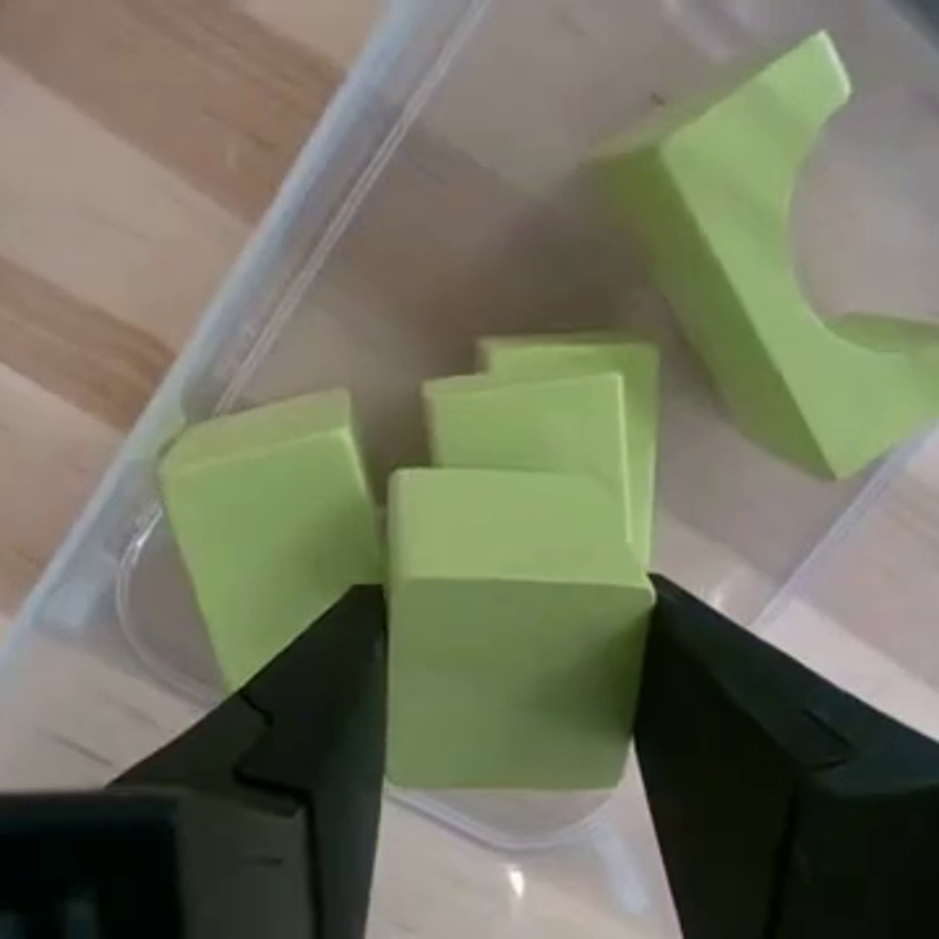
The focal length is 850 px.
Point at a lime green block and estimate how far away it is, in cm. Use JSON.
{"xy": [520, 588], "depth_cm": 9.1}
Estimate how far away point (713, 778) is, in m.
0.073
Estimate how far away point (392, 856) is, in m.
0.191
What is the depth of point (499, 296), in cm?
15.6
